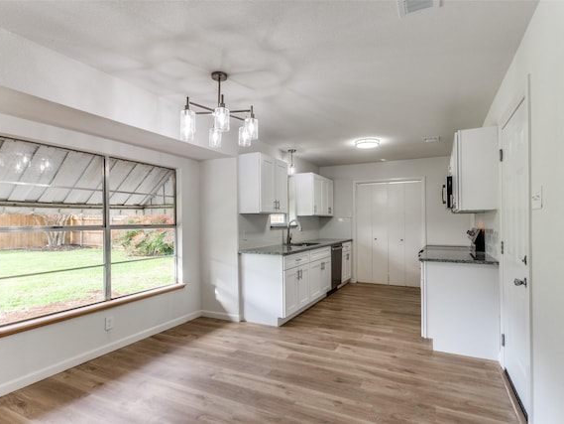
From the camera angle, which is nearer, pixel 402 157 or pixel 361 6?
pixel 361 6

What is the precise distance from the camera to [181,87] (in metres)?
2.90

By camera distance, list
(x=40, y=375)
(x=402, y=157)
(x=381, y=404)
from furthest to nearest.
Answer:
(x=402, y=157), (x=40, y=375), (x=381, y=404)

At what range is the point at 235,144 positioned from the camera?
434 centimetres

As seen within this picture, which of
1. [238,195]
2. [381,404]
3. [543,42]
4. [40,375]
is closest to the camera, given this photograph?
[543,42]

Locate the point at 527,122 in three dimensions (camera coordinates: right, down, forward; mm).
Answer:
(1483, -538, 1977)

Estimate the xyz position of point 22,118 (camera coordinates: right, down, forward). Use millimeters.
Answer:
(-2088, -749, 2693)

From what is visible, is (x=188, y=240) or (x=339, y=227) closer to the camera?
(x=188, y=240)

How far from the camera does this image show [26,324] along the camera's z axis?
2.71 meters

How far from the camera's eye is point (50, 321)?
284 centimetres

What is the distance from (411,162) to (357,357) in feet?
14.2

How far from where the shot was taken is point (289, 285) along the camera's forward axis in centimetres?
421

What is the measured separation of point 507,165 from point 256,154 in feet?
9.04

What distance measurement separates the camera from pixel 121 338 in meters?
3.46

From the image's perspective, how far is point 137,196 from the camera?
3852 millimetres

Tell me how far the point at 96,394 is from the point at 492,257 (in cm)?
364

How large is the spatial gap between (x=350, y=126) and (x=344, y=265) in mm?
3043

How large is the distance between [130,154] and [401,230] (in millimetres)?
4928

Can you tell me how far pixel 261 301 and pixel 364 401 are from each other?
6.72ft

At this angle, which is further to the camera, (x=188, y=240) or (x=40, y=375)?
(x=188, y=240)

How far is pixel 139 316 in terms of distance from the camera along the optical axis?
3.68 metres

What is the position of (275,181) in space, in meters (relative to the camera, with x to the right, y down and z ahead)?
(-0.10, -0.44, 4.70)

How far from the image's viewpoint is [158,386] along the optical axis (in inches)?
104
